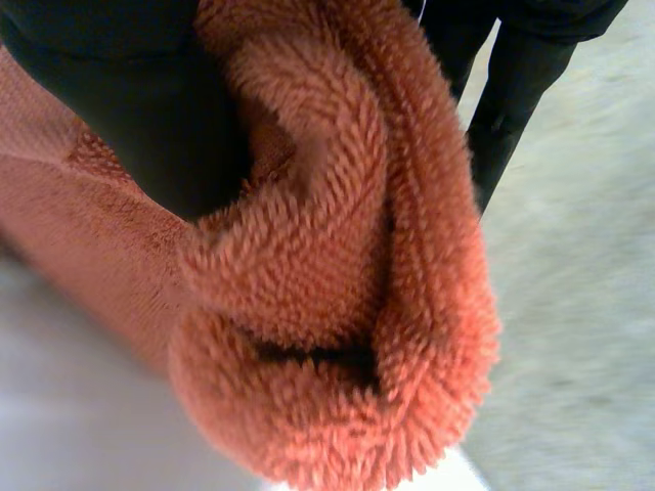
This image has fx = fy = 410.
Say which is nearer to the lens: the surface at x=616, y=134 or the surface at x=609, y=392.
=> The surface at x=609, y=392.
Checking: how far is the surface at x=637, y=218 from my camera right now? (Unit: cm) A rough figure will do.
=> Around 48 cm.
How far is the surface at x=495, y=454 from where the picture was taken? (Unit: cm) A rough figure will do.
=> Around 49 cm.
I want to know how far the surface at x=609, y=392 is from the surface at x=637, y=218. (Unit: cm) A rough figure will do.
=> Around 21 cm.
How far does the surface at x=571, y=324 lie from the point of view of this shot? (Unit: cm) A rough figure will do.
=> Around 48 cm.
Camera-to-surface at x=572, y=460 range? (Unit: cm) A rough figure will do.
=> Around 45 cm.
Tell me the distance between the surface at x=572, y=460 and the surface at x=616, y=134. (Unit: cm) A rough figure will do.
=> Around 40 cm.
